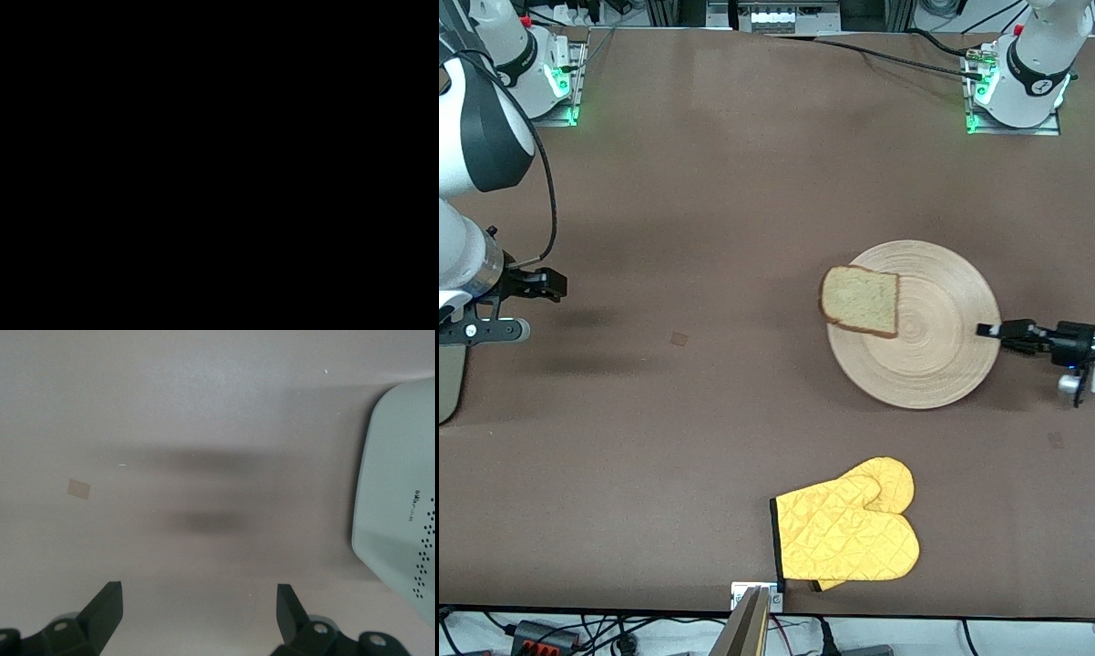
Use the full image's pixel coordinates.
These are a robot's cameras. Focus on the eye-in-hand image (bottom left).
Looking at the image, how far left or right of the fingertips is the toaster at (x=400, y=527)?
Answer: 20.0 cm right
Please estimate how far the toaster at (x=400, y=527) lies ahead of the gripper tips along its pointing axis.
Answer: 10.7 cm
